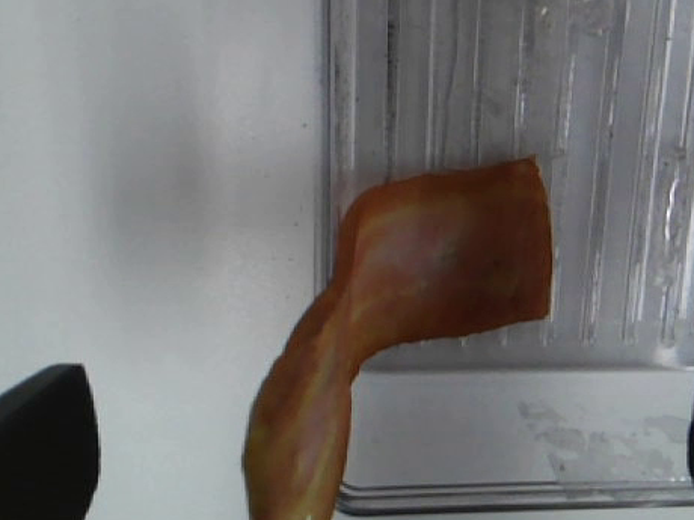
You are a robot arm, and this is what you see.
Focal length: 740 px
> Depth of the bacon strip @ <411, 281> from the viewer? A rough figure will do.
0.19 m from the camera.
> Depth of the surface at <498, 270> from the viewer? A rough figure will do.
0.19 m from the camera.
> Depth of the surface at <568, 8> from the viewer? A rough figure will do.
0.17 m from the camera.
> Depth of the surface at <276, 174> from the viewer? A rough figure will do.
0.18 m from the camera.
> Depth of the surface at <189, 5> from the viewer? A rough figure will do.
0.17 m from the camera.
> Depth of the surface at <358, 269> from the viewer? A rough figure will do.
0.17 m from the camera.
